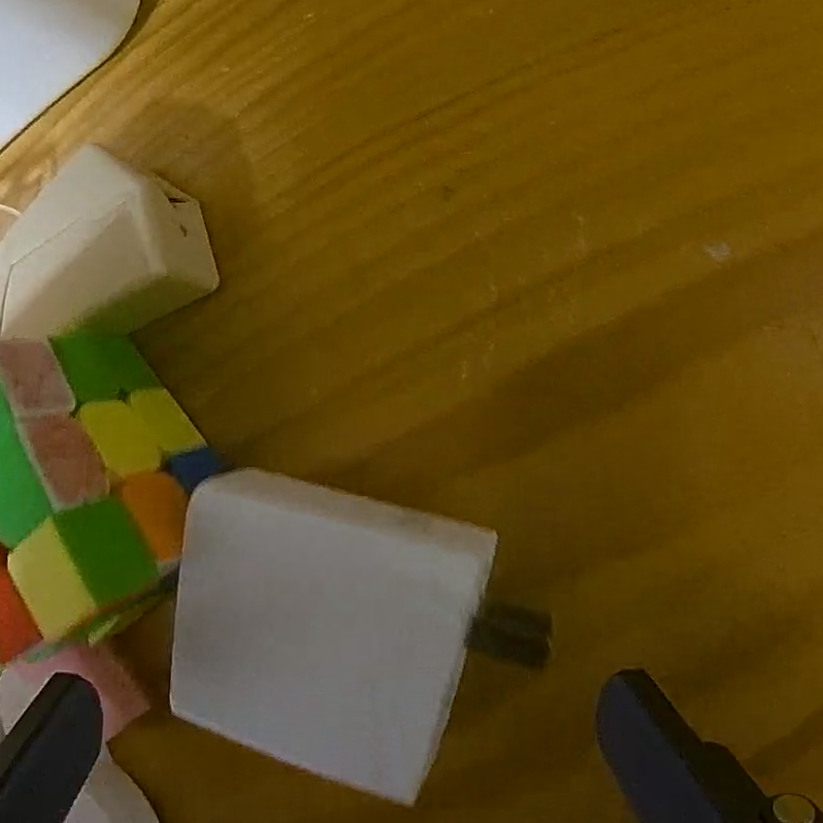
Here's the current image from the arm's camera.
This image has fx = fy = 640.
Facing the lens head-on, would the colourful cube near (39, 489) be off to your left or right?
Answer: Right
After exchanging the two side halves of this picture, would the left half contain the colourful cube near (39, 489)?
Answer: No
